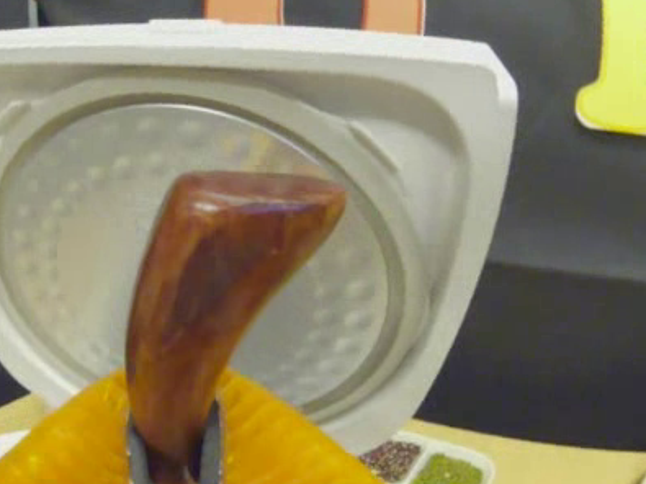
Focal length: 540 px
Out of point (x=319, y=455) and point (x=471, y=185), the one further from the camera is point (x=471, y=185).
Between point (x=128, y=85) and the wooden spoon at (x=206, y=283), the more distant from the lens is point (x=128, y=85).
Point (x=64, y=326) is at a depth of 8.2 in.
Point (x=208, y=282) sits 3.5 in from the camera.
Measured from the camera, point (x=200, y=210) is 3.3 in away.
